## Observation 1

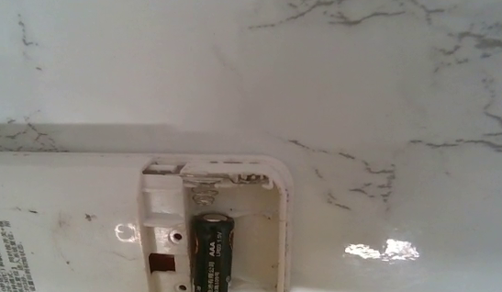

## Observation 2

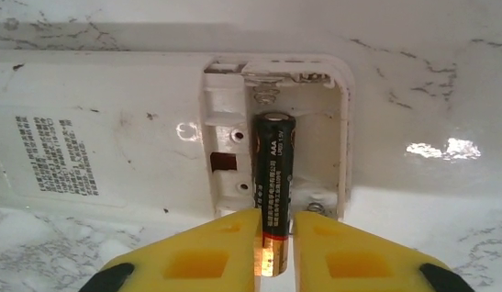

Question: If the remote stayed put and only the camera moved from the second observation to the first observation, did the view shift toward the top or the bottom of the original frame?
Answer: The top.

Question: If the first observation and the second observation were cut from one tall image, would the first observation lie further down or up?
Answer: Up.

